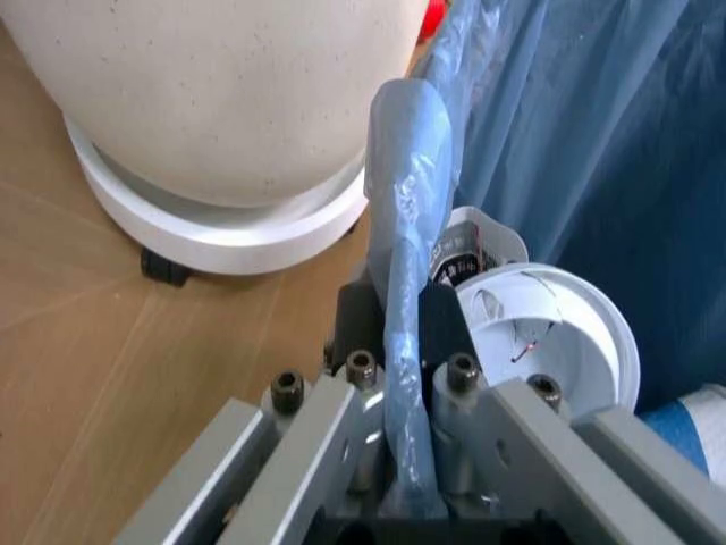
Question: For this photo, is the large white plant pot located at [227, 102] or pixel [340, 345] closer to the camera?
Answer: pixel [340, 345]

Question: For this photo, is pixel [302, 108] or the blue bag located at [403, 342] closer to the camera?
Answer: the blue bag located at [403, 342]

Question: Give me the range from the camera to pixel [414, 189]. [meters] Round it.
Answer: approx. 0.11 meters

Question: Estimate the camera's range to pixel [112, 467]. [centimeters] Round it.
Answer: approx. 40 centimeters

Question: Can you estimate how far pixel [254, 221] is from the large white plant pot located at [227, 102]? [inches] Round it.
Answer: approx. 6 inches

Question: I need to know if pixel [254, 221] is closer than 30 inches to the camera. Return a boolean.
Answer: true

